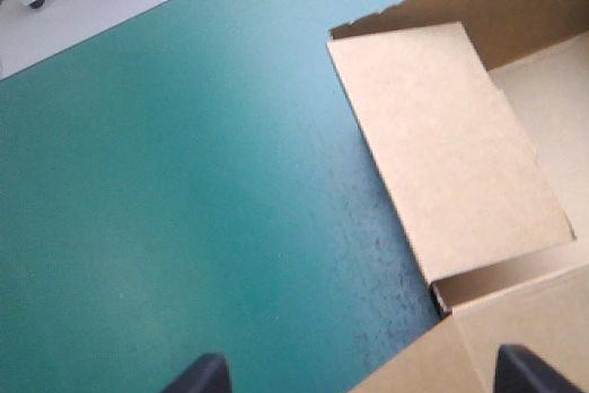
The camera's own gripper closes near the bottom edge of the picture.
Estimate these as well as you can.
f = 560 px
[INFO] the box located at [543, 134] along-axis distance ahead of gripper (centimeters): 32.4
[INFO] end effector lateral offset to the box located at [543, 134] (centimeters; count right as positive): 14.3
